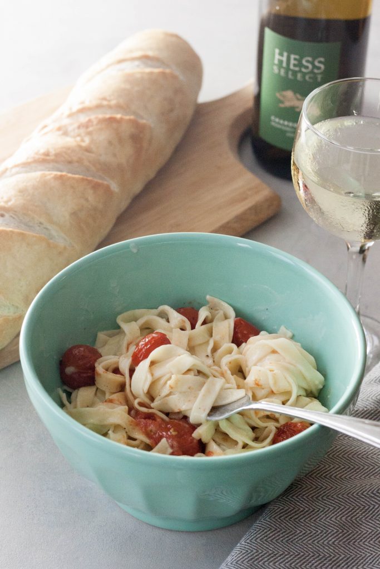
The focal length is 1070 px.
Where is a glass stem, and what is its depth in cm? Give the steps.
Position in the image: (356, 270)
Endpoints: (358, 314), (359, 242)
Apparent size = √((359 - 358)² + (314 - 242)²) = 72 px
Physical size ≈ 4.1 cm
Distance from the camera = focal length × physical size / apparent size = 1070 × 4.1 / 72 = 60.9 cm
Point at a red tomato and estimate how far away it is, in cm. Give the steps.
Position in the image: (169, 433)
Endpoints: (131, 414), (201, 449)
Apparent size = √((201 - 131)² + (449 - 414)²) = 78 px
Physical size ≈ 3.6 cm
Distance from the camera = focal length × physical size / apparent size = 1070 × 3.6 / 78 = 49.4 cm
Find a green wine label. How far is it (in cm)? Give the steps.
Position in the image: (291, 81)
Endpoints: (267, 141), (307, 42)
Apparent size = √((307 - 267)² + (141 - 42)²) = 107 px
Physical size ≈ 7.0 cm
Distance from the camera = focal length × physical size / apparent size = 1070 × 7.0 / 107 = 70.0 cm
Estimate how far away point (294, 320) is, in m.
0.554
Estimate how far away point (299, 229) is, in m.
0.717
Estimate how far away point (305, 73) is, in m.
0.695
